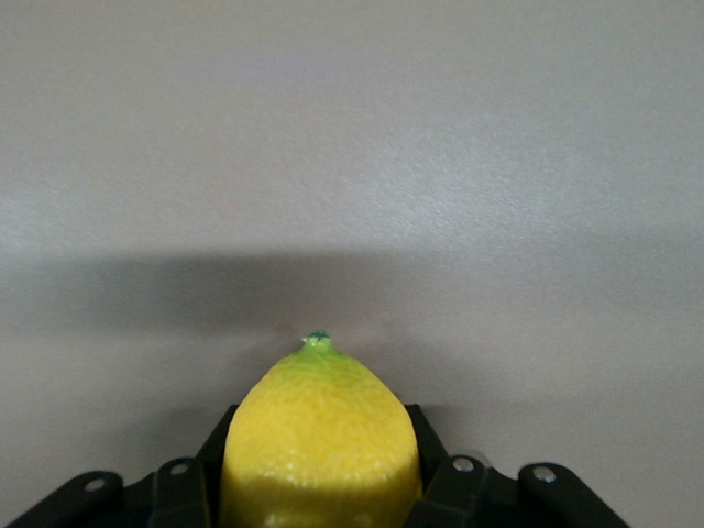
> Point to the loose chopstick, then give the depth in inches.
This photo doesn't show any loose chopstick.
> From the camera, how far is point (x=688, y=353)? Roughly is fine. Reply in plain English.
Looks like 6 inches.
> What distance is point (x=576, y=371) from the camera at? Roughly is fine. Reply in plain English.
6 inches, roughly.
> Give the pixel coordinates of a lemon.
(x=321, y=435)
